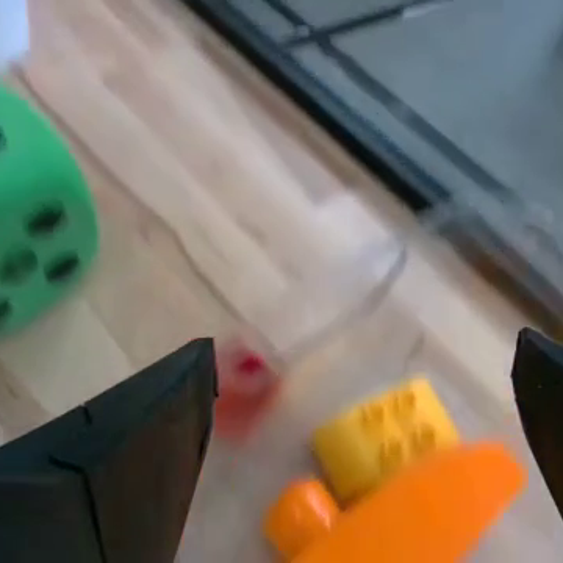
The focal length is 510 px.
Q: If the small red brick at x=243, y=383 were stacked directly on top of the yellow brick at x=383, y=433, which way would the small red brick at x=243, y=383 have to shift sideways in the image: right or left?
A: Right
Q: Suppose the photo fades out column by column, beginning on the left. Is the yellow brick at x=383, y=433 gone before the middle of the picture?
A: No
